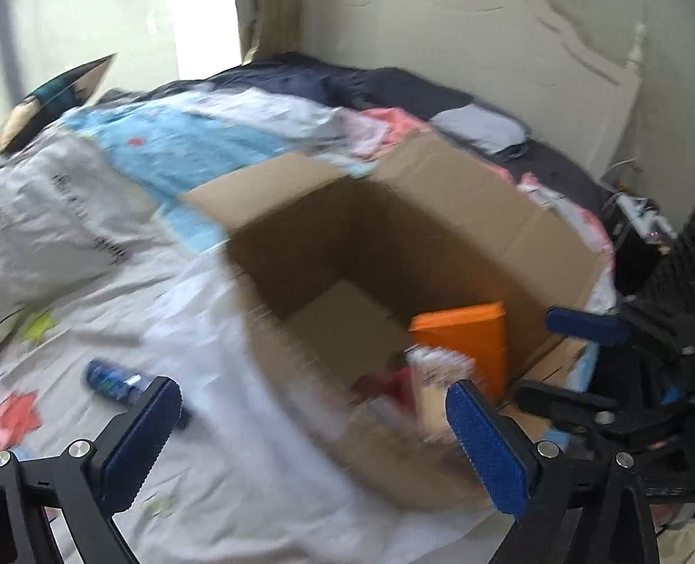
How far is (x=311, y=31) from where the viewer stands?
1.207m

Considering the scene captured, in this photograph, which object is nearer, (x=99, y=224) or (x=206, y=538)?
(x=206, y=538)

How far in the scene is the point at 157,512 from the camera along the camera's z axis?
0.199 meters

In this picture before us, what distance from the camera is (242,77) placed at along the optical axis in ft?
2.365

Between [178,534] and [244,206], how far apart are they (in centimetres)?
29.6

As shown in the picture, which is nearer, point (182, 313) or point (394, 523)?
point (394, 523)

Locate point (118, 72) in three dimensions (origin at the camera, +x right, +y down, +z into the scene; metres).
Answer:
(-0.848, -0.829, 0.810)

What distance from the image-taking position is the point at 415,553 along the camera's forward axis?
0.197m

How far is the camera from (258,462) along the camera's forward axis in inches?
8.68

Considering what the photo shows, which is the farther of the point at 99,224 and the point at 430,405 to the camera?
the point at 99,224

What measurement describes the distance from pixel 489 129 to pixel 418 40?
21.34 inches

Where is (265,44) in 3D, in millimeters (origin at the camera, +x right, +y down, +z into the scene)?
(-337, -1079, 1134)

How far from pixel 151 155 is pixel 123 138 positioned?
0.074 meters

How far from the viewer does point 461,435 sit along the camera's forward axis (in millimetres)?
98

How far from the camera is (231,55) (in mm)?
1148

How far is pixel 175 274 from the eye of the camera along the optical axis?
395mm

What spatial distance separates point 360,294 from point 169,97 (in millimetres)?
653

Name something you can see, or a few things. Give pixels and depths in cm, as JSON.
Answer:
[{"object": "bed", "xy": [231, 506], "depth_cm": 21.9}, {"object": "small dark blue bottle", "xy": [115, 381], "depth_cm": 25.3}]
